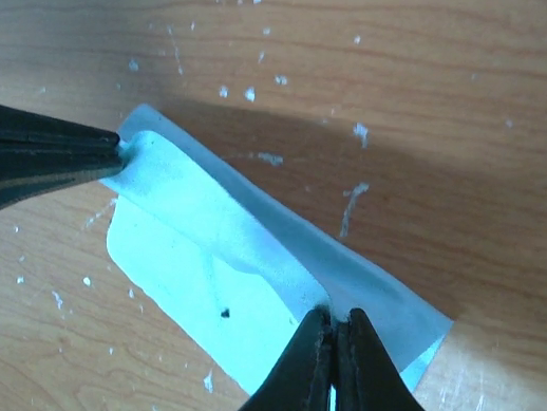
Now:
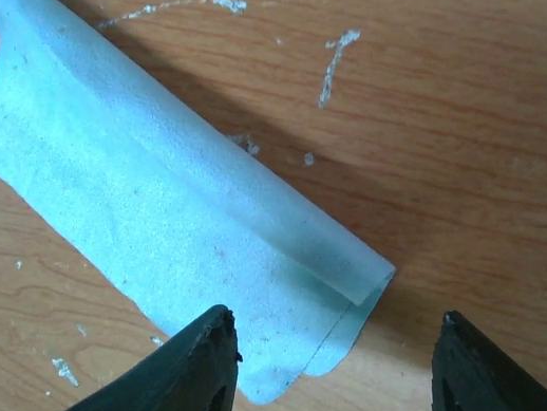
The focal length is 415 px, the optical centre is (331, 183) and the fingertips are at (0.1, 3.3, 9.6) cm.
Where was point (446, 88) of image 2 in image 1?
[438, 232]
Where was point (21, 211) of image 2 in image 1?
[115, 308]
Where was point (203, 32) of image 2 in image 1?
[251, 178]
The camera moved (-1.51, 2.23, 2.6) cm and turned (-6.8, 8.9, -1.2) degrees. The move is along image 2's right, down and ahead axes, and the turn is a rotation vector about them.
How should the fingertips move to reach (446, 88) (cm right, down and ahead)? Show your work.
Match in image 1: (438, 232)
Lens distortion: small
Corrected for the turn = (438, 232) rotated by (6.8, -8.9, 1.2) degrees = (370, 183)
Shift in y = 183 − 88 = 95 px
Pixels from centre = 183 − 183 = 0 px
Depth = (focal length × move down − pixels from centre × move ahead) ÷ shift = (415 × 2.23 − 0 × 2.6) ÷ 95 = (925.45 − 0) ÷ 95 = 925.45 ÷ 95 = 9.7 cm
Right of the camera = (x − centre x) × depth ÷ focal length = (446 − 331) × 9.7 ÷ 415 = 2.7 cm
Down from the camera = (y − centre y) × depth ÷ focal length = (88 − 183) × 9.7 ÷ 415 = -2.2 cm
Offset = (right, down, depth) − fingertips = (2.7, -2.2, 9.7) − (0.1, 3.3, 9.6) = (2.6, -5.5, 0.1) cm
Is that point where the fingertips would close? no
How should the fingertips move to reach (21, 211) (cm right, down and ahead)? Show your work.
Match in image 1: (115, 308)
Lens distortion: small
Corrected for the turn = (115, 308) rotated by (6.8, -8.9, 1.2) degrees = (31, 260)
Shift in y = 260 − 211 = 49 px
Pixels from centre = 260 − 183 = 77 px
Depth = (focal length × move down − pixels from centre × move ahead) ÷ shift = (415 × 2.23 − 77 × 2.6) ÷ 49 = (925.45 − 200.2) ÷ 49 = 725.25 ÷ 49 = 14.8 cm
Right of the camera = (x − centre x) × depth ÷ focal length = (21 − 331) × 14.8 ÷ 415 = -11.1 cm
Down from the camera = (y − centre y) × depth ÷ focal length = (211 − 183) × 14.8 ÷ 415 = 1.0 cm
Offset = (right, down, depth) − fingertips = (-11.1, 1.0, 14.8) − (0.1, 3.3, 9.6) = (-11.2, -2.3, 5.2) cm
Is that point where the fingertips would close? no
